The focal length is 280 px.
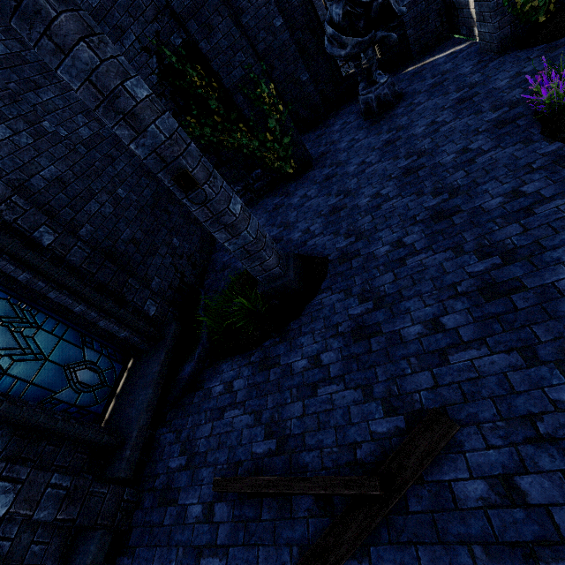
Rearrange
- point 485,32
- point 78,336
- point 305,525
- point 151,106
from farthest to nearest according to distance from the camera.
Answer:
1. point 485,32
2. point 78,336
3. point 151,106
4. point 305,525

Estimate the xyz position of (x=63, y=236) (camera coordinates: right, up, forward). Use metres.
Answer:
(-3.46, 0.73, 4.46)

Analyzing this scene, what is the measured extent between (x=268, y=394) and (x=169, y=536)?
1.95 meters

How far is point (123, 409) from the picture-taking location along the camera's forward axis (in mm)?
4359

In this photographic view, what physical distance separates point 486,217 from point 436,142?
2418 mm

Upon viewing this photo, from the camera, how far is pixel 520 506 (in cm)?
201

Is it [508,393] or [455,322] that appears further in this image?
[455,322]

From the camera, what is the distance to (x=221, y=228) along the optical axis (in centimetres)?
387

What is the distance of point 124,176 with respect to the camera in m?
6.18

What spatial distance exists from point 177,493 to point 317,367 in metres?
2.45

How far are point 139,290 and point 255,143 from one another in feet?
15.3

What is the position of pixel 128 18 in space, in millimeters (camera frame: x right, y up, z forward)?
(-3234, 5531, 5930)

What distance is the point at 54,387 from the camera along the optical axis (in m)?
4.00

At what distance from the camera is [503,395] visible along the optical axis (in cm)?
245

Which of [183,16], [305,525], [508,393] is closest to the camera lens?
[508,393]

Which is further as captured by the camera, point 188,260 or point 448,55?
point 448,55

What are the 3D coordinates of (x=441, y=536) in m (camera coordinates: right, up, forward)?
(1.20, -1.91, 2.13)

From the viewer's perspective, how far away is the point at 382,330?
11.4ft

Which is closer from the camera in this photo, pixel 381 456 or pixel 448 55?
pixel 381 456

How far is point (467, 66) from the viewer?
6.43 meters

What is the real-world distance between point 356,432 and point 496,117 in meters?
5.50

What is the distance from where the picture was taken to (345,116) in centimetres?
879

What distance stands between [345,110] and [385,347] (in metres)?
8.57
